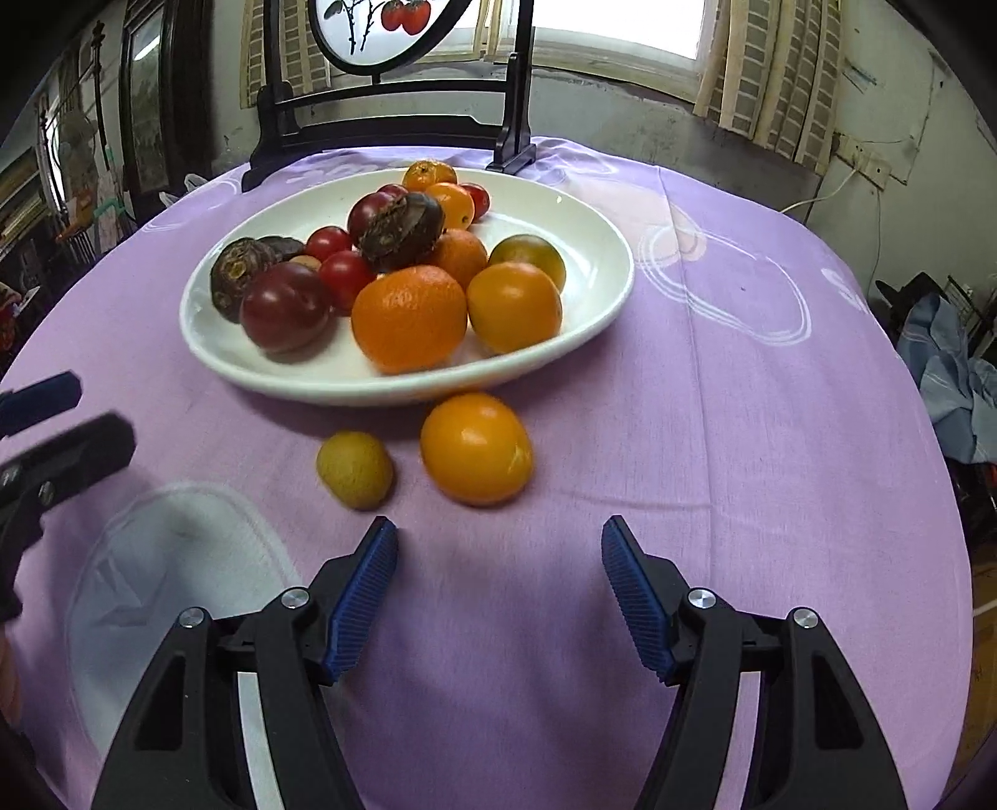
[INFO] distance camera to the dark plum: 13.3 cm.
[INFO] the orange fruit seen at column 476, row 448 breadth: 3.4 cm.
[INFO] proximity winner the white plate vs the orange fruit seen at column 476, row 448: The orange fruit.
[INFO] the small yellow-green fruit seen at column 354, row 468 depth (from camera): 11.7 cm.
